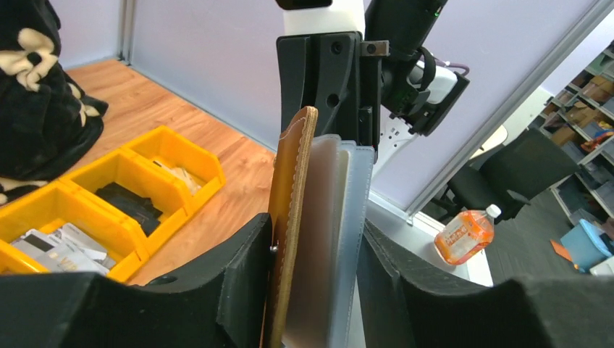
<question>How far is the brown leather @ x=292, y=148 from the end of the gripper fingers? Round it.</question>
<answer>Around 4 cm to the brown leather @ x=292, y=148.</answer>
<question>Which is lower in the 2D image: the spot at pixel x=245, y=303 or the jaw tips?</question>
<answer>In the 2D image, the spot at pixel x=245, y=303 appears lower than the jaw tips.</answer>
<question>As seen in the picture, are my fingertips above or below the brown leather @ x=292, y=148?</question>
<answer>In the picture, the fingertips are below the brown leather @ x=292, y=148.</answer>
